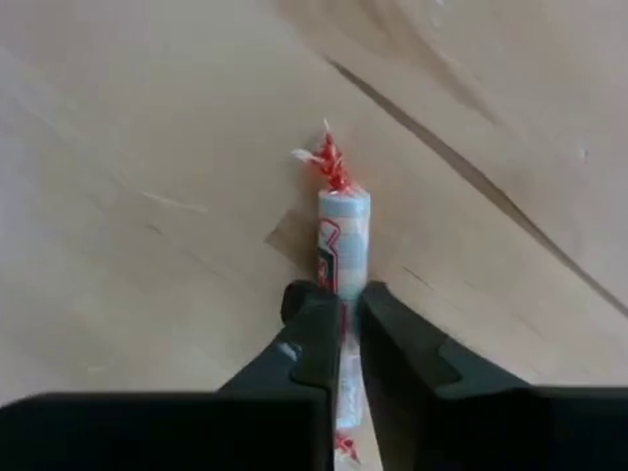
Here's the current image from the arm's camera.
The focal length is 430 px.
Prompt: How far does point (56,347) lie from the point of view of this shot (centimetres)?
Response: 10.6 cm.

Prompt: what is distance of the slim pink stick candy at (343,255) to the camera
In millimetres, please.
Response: 95 mm.

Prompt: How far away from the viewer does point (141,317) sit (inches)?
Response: 4.1 in.

